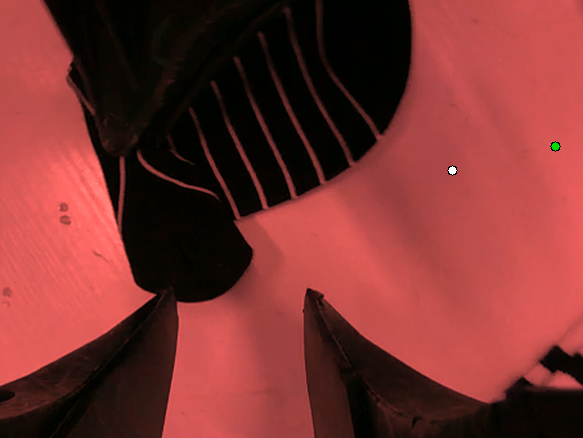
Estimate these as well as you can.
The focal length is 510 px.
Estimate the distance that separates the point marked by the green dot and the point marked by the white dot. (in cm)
4.2
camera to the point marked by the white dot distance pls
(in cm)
20.7
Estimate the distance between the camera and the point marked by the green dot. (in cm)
20.8
